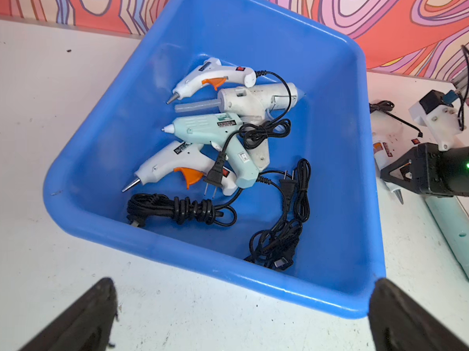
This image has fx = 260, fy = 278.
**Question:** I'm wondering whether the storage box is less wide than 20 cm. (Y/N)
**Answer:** N

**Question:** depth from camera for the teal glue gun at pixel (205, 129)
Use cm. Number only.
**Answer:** 36.4

